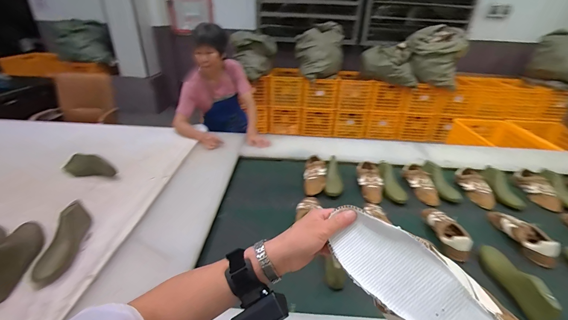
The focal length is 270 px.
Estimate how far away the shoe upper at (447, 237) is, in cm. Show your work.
Endpoints: (433, 208), (465, 262)
Real size: about 22.4 cm
Size in the image = sqrt((465 - 433)^2 + (262 - 208)^2) = 63 px
Depth = focal length * real size / size in the image = 270 * 22.4 / 63 = 96.0 cm
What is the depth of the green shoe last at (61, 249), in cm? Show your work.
Endpoints: (81, 203), (38, 288)
Real size: about 26.7 cm
Size in the image = sqrt((81 - 38)^2 + (288 - 203)^2) = 95 px
Depth = focal length * real size / size in the image = 270 * 26.7 / 95 = 75.9 cm
